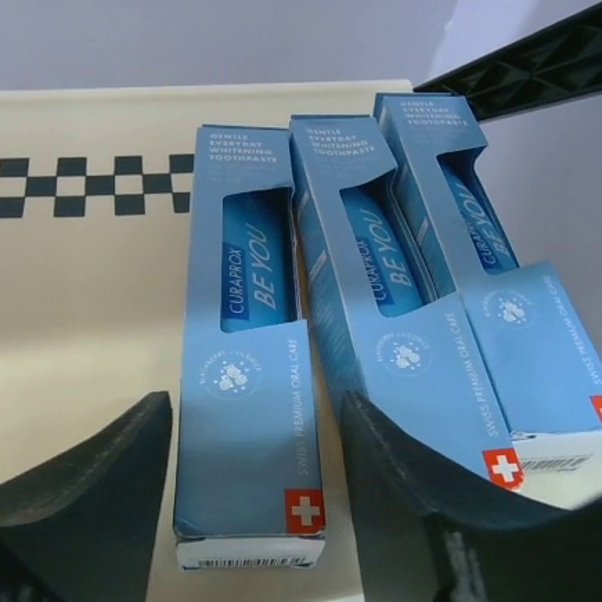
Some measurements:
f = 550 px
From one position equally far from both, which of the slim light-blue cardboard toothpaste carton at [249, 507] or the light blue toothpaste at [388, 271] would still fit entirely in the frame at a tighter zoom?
The light blue toothpaste
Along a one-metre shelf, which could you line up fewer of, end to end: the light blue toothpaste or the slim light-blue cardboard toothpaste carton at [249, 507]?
The slim light-blue cardboard toothpaste carton
